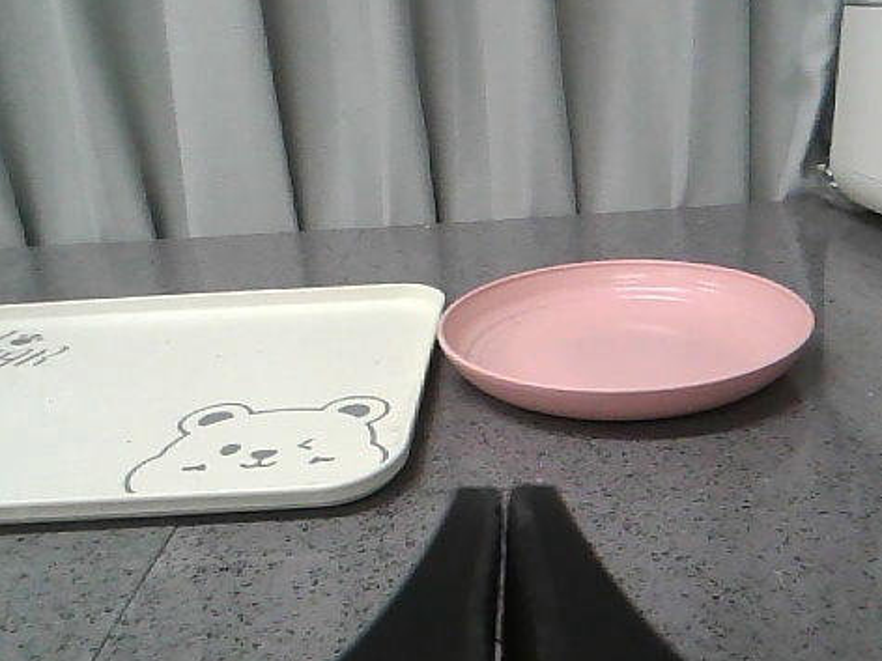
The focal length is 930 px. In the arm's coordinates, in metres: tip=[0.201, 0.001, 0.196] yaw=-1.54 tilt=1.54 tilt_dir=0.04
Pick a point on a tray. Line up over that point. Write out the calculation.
Tray: pixel (234, 400)
Where the gripper would land: below the image
Gap right in the image ≈ -0.147 m
Gap up in the image ≈ 0.331 m
Image right, in the arm's axes = (cos(yaw), sin(yaw)) = (cos(-1.54), sin(-1.54)) = (0.031, -1.000)
Image up, in the arm's axes = (-sin(yaw), cos(yaw)) = (1.000, 0.031)
Move = gap right × image right + gap up × image up = -0.147 × (0.031, -1.000) + 0.331 × (1.000, 0.031) = (0.326, 0.157) m
Target = tip + move = (0.201, 0.001) + (0.326, 0.157) = (0.527, 0.158) m
Length of the move = √(0.326² + 0.157²) = 0.362 m
Lined up before the move (within 0.02 m)? 0.362 ≥ 0.02, so no
